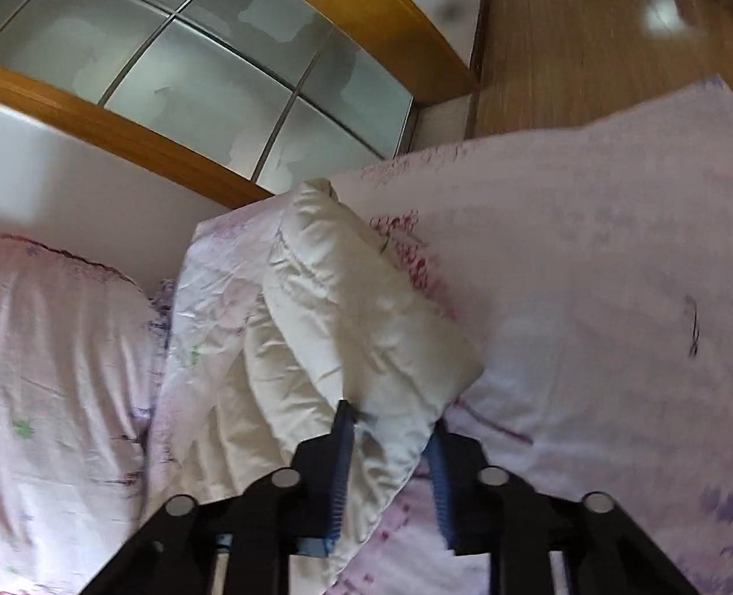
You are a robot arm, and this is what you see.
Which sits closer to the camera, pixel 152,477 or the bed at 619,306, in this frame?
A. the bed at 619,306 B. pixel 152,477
A.

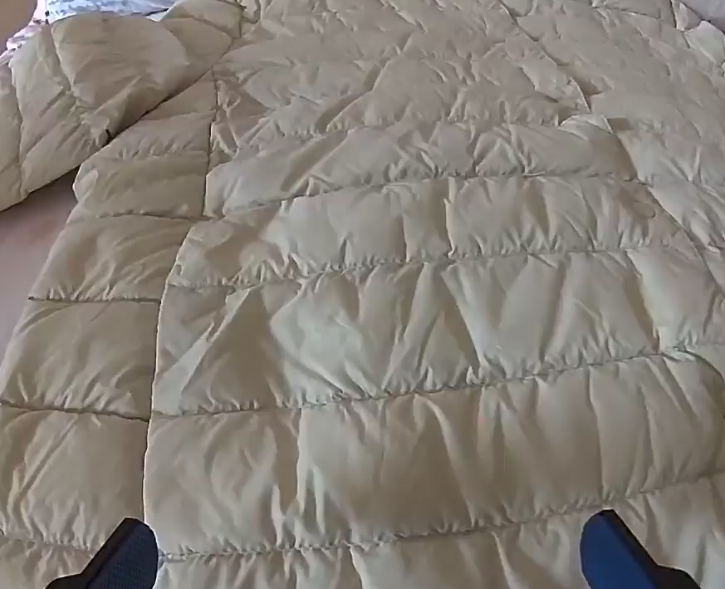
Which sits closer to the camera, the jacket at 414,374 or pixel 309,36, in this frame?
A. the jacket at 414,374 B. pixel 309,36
A.

